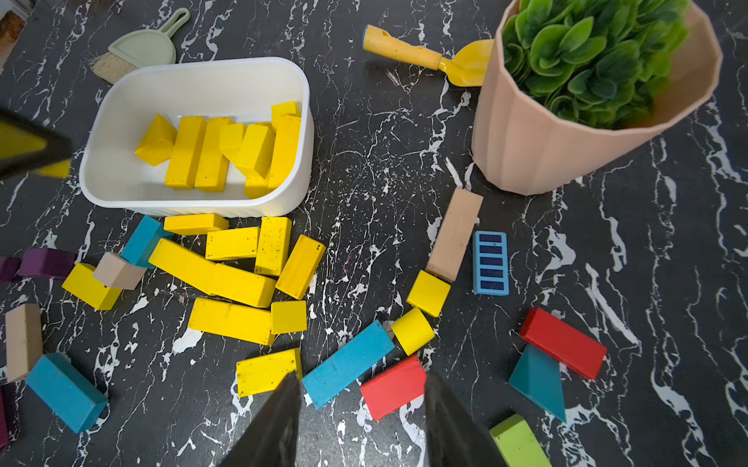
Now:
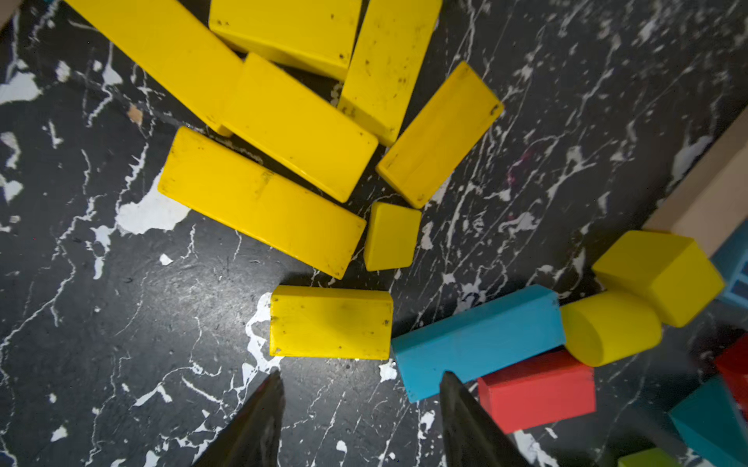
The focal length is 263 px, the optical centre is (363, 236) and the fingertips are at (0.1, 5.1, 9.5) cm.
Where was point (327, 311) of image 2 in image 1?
[263, 363]
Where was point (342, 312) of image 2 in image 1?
[270, 362]
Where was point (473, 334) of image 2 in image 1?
[339, 355]
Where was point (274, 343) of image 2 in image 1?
[239, 389]
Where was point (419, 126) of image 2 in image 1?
[289, 265]
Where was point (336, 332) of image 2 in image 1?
[269, 374]
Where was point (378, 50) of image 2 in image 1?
[266, 243]
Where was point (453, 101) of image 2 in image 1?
[300, 251]
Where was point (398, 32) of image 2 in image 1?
[273, 234]
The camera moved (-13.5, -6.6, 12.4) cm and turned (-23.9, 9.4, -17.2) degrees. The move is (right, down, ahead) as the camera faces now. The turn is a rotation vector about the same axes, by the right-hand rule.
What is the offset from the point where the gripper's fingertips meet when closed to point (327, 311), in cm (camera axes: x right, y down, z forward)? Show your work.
Match in image 1: (263, 363)
Lens distortion: small
With the camera's turn undone = (263, 363) rotated by (23.9, -9.4, 17.2) degrees = (203, 211)
Parallax in x = 203 - 327 = -124 px
Pixels from centre = 203 - 363 = -160 px
Depth = (focal length × move right - pixels from centre × move ahead) / parallax = (263 × (-13.5) - (-160) × 12.4) / (-124) = (-3550.5 - (-1984)) / (-124) = -1566.5 / (-124) = 12.6 cm
Right of the camera ≈ -1.7 cm
Down from the camera ≈ 3.4 cm
Offset = (right, down, depth) - fingertips = (-1.7, 3.4, 12.6) - (0.1, 5.1, 9.5) = (-1.8, -1.7, 3.1) cm
Between the fingers? no
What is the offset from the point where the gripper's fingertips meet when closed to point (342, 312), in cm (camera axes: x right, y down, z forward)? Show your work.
Match in image 1: (270, 362)
Lens distortion: small
With the camera's turn undone = (270, 362) rotated by (23.9, -9.4, 17.2) degrees = (211, 212)
Parallax in x = 211 - 342 = -131 px
Pixels from centre = 211 - 363 = -152 px
Depth = (focal length × move right - pixels from centre × move ahead) / parallax = (263 × (-13.5) - (-152) × 12.4) / (-131) = (-3550.5 - (-1884.8)) / (-131) = -1665.7 / (-131) = 12.7 cm
Right of the camera ≈ -1.0 cm
Down from the camera ≈ 3.4 cm
Offset = (right, down, depth) - fingertips = (-1.0, 3.4, 12.7) - (0.1, 5.1, 9.5) = (-1.1, -1.7, 3.2) cm
Between the fingers? no
